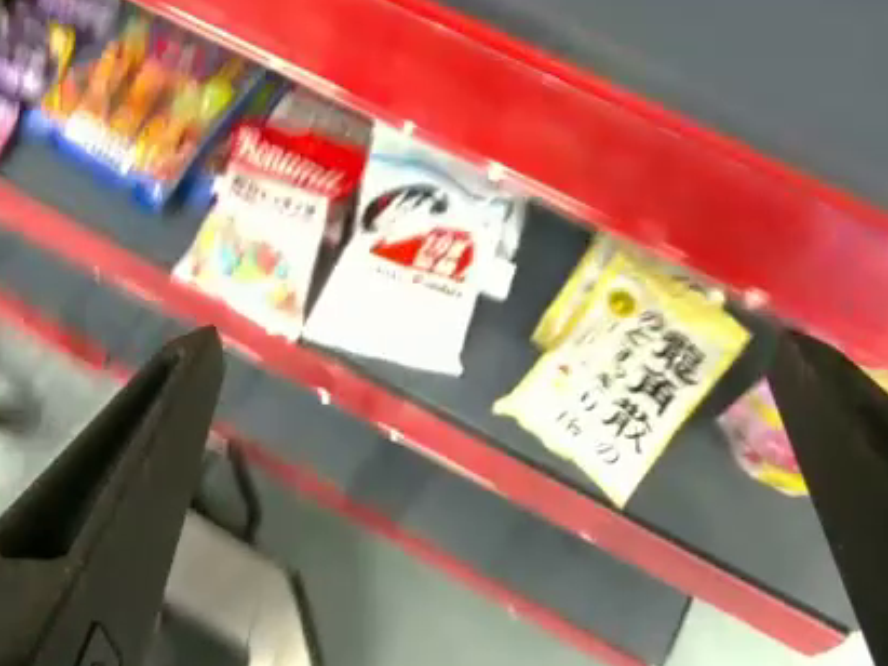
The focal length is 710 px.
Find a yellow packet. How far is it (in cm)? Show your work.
Position in the image: (608, 392)
Edge pixels: (571, 333), (684, 419)
Apparent size = sqrt((684 - 571)^2 + (419 - 333)^2) = 142 px
True size ≈ 11.7 cm
Distance from the camera = focal length * true size / apparent size = 710 * 11.7 / 142 = 58.5 cm
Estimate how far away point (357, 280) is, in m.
0.60
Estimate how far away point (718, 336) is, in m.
0.61
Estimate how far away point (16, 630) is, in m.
0.07
